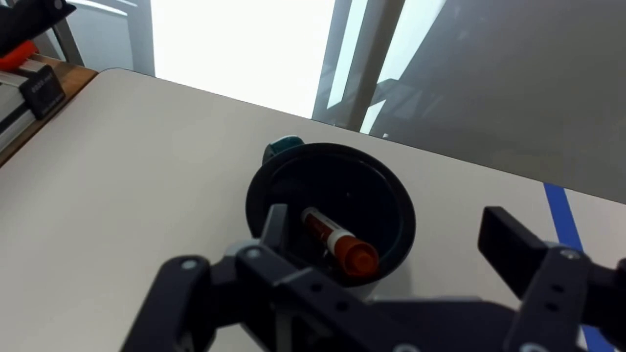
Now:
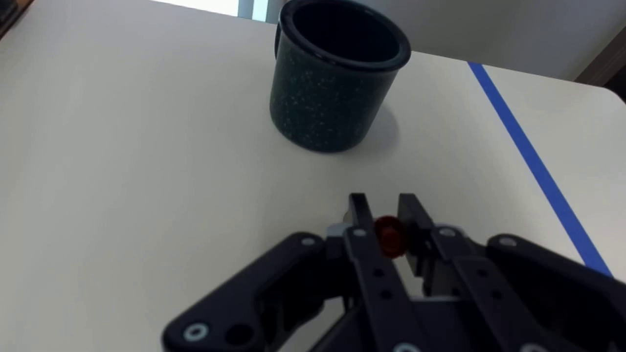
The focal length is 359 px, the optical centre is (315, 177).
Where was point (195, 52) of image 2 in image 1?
[211, 156]
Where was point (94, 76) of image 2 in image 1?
[100, 182]
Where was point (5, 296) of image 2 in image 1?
out of view
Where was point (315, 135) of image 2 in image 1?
hidden
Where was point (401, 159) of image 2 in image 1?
hidden
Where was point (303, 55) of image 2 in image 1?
hidden
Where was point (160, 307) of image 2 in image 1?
out of view
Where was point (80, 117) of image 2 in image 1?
[67, 233]
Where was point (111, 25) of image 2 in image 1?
[141, 118]
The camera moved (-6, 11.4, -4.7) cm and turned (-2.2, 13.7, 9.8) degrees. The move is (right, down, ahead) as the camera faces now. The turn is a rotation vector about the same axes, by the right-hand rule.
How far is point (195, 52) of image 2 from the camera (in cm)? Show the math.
Match in image 1: (211, 156)
Lens distortion: small
Without the rotation = (211, 156) rotated by (2.2, -13.7, -9.8) degrees = (105, 167)
Disparity in y = 167 - 52 = 115 px
Pixels from centre = 167 - 177 = -10 px
Depth = (focal length × move down - pixels from centre × move ahead) / disparity = (359 × 11.4 - (-10) × (-4.7)) / 115 = (4092.6 - 47) / 115 = 4045.6 / 115 = 35.2 cm
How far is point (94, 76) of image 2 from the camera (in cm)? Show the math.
Match in image 1: (100, 182)
Lens distortion: small
Without the rotation = (100, 182) rotated by (2.2, -13.7, -9.8) degrees = (-34, 220)
Disparity in y = 220 - 76 = 144 px
Pixels from centre = 220 - 177 = 43 px
Depth = (focal length × move down - pixels from centre × move ahead) / disparity = (359 × 11.4 - 43 × (-4.7)) / 144 = (4092.6 - (-202.1)) / 144 = 4294.7 / 144 = 29.8 cm
